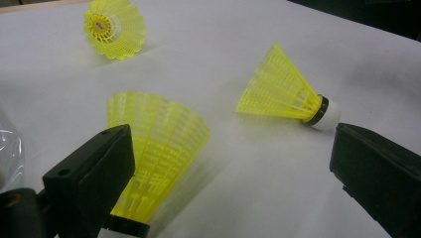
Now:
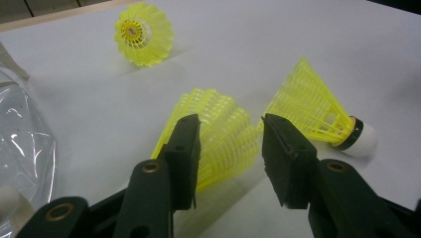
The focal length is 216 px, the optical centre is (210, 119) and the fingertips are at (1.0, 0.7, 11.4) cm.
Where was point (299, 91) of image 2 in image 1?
[275, 70]
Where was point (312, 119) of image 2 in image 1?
[287, 96]
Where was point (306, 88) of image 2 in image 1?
[281, 67]
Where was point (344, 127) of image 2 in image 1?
[313, 103]
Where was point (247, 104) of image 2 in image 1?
[223, 93]
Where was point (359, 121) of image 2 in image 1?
[325, 98]
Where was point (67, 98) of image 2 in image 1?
[32, 93]
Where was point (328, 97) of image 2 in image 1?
[299, 76]
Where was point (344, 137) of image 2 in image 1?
[313, 112]
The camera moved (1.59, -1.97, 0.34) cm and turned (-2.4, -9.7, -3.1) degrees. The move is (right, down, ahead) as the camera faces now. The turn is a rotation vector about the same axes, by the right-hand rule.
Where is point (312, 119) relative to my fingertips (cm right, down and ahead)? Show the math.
Match in image 1: (287, 96)
Lens distortion: small
Corrected for the turn = (287, 96) rotated by (2.4, 9.7, 3.1) degrees = (333, 90)
Shift in y = 90 - 119 = -29 px
Pixels from centre = 90 - 119 = -29 px
Depth = (focal length * move down - pixels from centre * move ahead) / shift = (216 * (-1.97) - (-29) * 0.34) / (-29) = (-425.52 - (-9.86)) / (-29) = -415.66 / (-29) = 14.3 cm
Right of the camera = (x - centre x) * depth / focal length = (312 - 210) * 14.3 / 216 = 6.8 cm
Down from the camera = (y - centre y) * depth / focal length = (119 - 119) * 14.3 / 216 = 0.0 cm
From the fingertips = (right, down, depth) - fingertips = (6.8, 0.0, 14.3) - (1.0, 0.7, 11.4) = (5.8, -0.7, 2.9) cm
Between the fingers? no
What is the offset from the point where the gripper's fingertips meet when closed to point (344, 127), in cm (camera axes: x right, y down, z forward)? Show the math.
Match in image 1: (313, 103)
Lens distortion: small
Corrected for the turn = (313, 103) rotated by (2.4, 9.7, 3.1) degrees = (364, 99)
Shift in y = 99 - 127 = -28 px
Pixels from centre = 99 - 119 = -20 px
Depth = (focal length * move down - pixels from centre * move ahead) / shift = (216 * (-1.97) - (-20) * 0.34) / (-28) = (-425.52 - (-6.8)) / (-28) = -418.72 / (-28) = 15.0 cm
Right of the camera = (x - centre x) * depth / focal length = (344 - 210) * 15.0 / 216 = 9.3 cm
Down from the camera = (y - centre y) * depth / focal length = (127 - 119) * 15.0 / 216 = 0.6 cm
From the fingertips = (right, down, depth) - fingertips = (9.3, 0.6, 15.0) - (1.0, 0.7, 11.4) = (8.3, -0.1, 3.6) cm
Between the fingers? no
